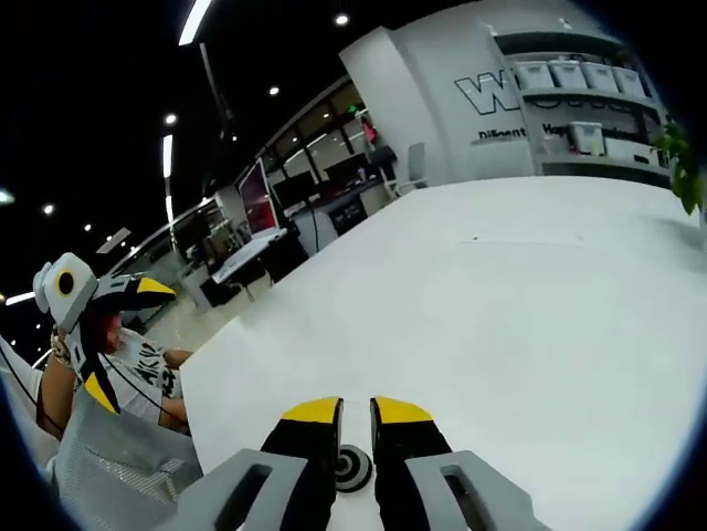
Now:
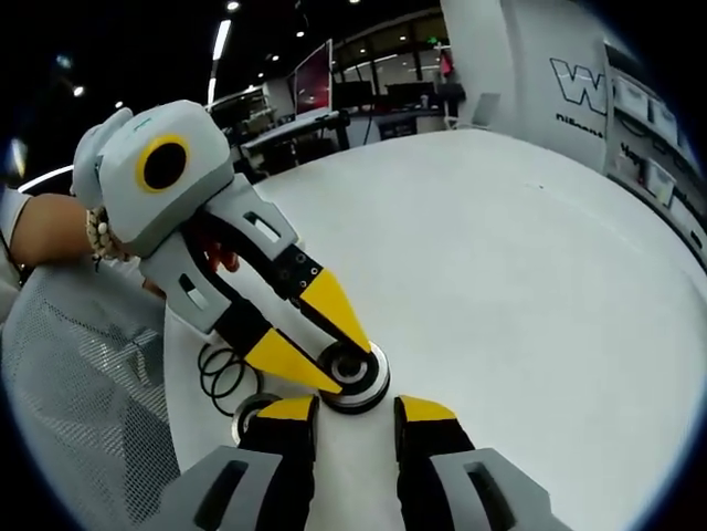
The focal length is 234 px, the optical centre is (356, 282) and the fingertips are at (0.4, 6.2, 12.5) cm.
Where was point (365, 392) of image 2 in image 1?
[354, 478]
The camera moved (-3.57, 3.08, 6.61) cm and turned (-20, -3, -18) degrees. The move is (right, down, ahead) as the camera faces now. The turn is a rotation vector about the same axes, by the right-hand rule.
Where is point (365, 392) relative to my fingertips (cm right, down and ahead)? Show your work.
Same point in image 1: (354, 478)
Lens distortion: too large to triangulate
Depth ~ 11.3 cm
Right of the camera ~ 0.5 cm
Down from the camera ~ 5.7 cm
From the fingertips = (right, down, depth) - fingertips = (0.5, 5.7, 11.3) - (0.4, 6.2, 12.5) = (0.1, -0.5, -1.2) cm
Would the fingertips close on that exact spot? yes
